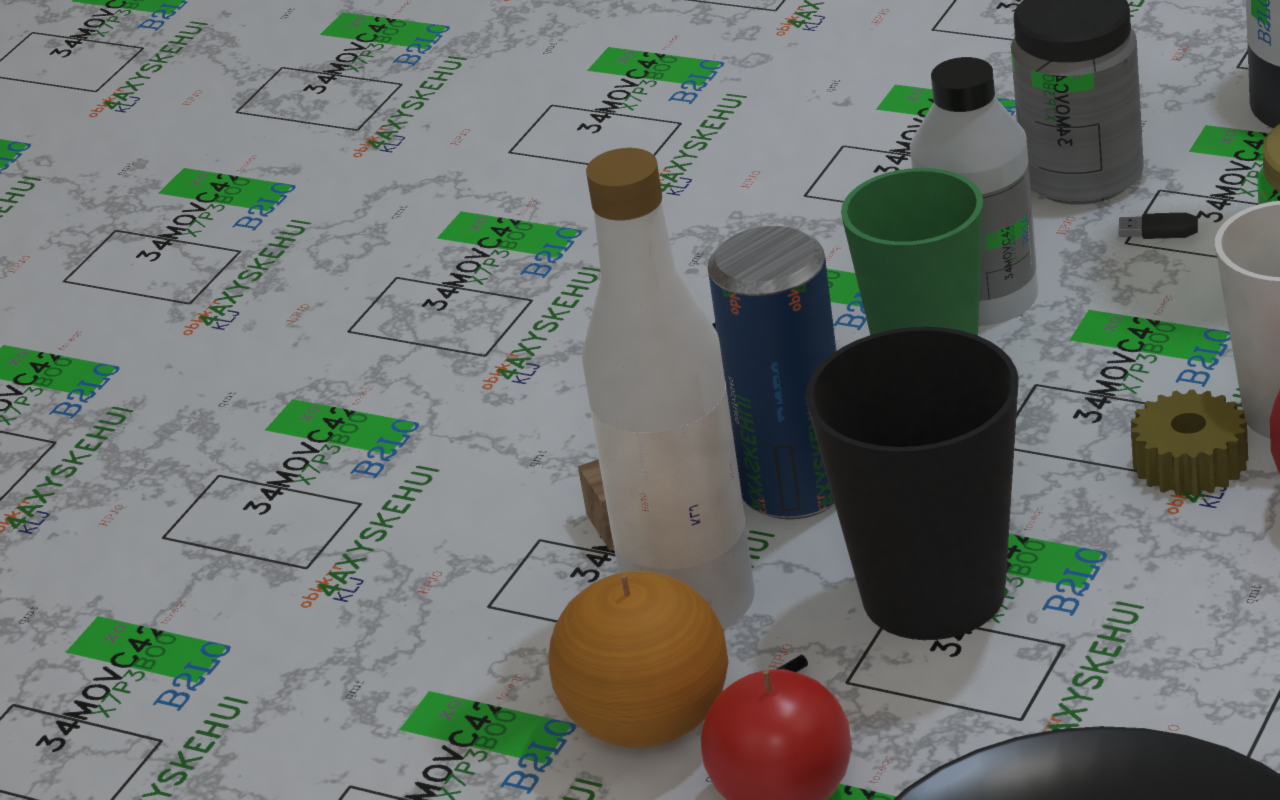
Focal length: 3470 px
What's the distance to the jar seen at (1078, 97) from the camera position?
approximately 1.76m

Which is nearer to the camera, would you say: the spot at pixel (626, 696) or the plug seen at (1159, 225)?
the spot at pixel (626, 696)

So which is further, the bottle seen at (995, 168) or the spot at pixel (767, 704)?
the bottle seen at (995, 168)

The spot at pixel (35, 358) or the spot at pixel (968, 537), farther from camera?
the spot at pixel (35, 358)

